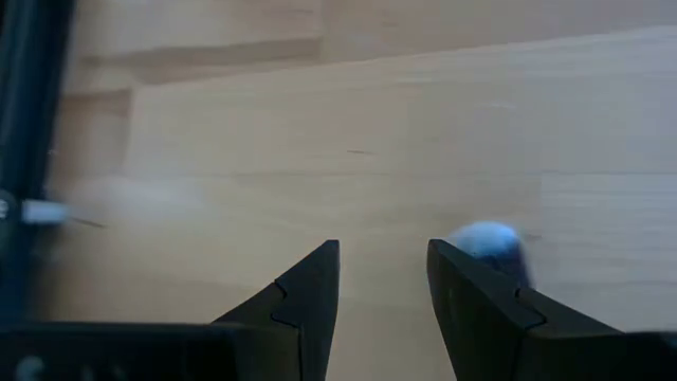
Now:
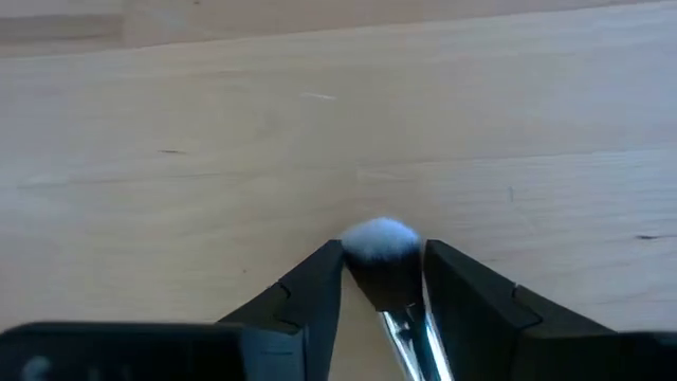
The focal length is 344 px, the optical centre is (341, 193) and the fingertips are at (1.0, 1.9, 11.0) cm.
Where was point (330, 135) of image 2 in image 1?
[503, 144]
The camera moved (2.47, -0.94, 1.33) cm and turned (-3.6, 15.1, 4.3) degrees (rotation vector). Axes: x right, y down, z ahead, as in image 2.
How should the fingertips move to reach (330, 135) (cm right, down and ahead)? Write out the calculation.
Match in image 1: (503, 144)
Lens distortion: small
Corrected for the turn = (503, 144) rotated by (3.6, -15.1, -4.3) degrees = (399, 119)
Shift in x = 399 - 330 = 69 px
Pixels from centre = 399 - 341 = 58 px
Depth = (focal length × move right - pixels from centre × move ahead) / shift = (344 × 2.47 - 58 × 1.33) / 69 = (849.68 - 77.14) / 69 = 772.54 / 69 = 11.2 cm
Right of the camera = (x - centre x) × depth / focal length = (330 - 341) × 11.2 / 344 = -0.4 cm
Down from the camera = (y - centre y) × depth / focal length = (135 - 193) × 11.2 / 344 = -1.9 cm
Offset = (right, down, depth) - fingertips = (-0.4, -1.9, 11.2) - (1.0, 1.9, 11.0) = (-1.4, -3.8, 0.2) cm
Between the fingers? no
